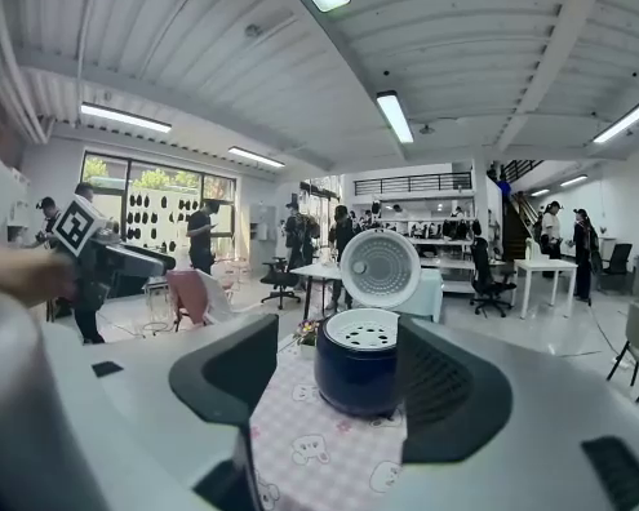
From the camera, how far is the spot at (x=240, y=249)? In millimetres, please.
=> I'd say 4945 millimetres.
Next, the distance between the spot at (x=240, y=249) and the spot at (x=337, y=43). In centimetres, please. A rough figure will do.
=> 475 centimetres
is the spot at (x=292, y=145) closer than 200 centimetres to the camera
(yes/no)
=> no
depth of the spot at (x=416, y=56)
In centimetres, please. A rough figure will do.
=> The spot at (x=416, y=56) sits about 111 centimetres away.
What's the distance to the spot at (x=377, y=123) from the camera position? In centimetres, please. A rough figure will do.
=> I'd say 241 centimetres.
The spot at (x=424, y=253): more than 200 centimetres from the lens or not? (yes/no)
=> yes
